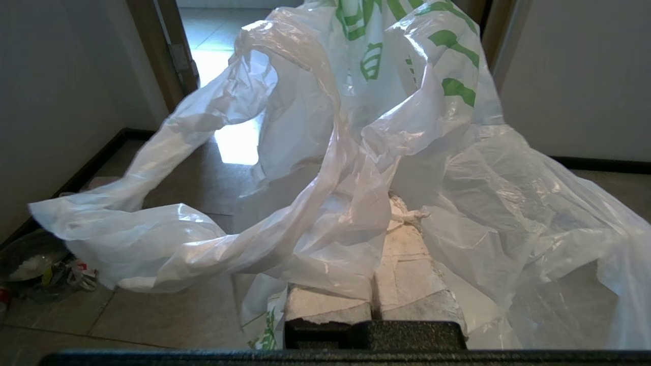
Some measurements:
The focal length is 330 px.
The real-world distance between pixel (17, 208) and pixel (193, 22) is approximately seventy-eight inches.
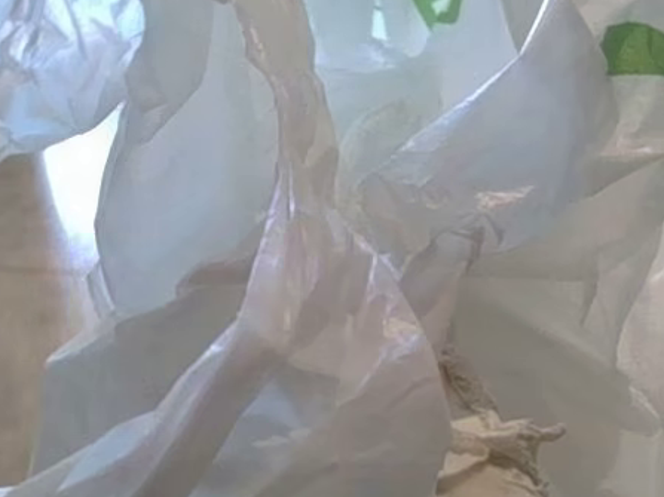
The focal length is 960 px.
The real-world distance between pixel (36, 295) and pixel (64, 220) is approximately six inches.
